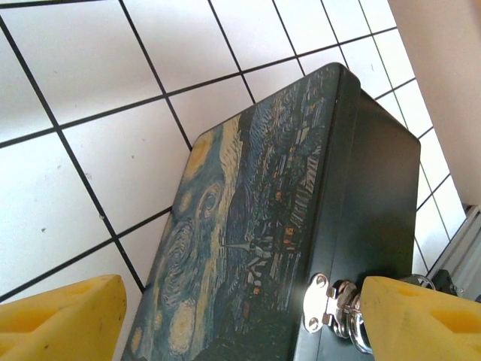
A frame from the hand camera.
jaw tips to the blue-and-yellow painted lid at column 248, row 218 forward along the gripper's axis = 8 cm
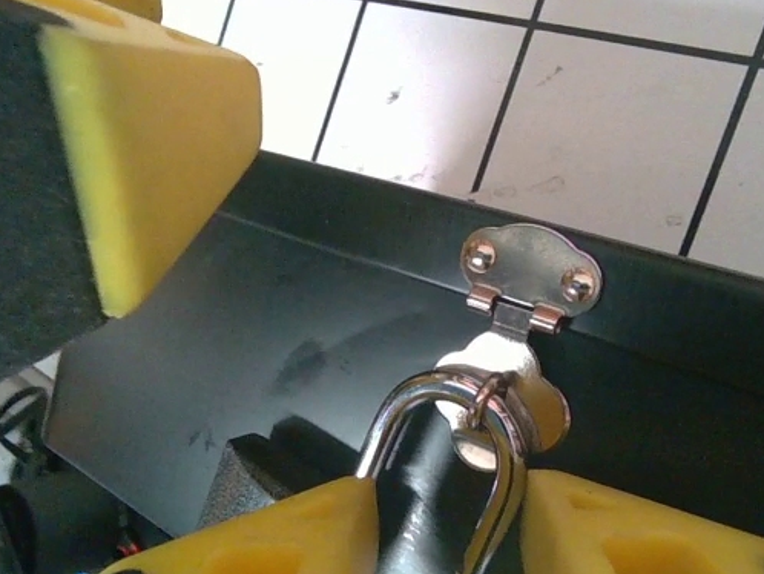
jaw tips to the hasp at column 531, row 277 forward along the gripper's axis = 2 cm
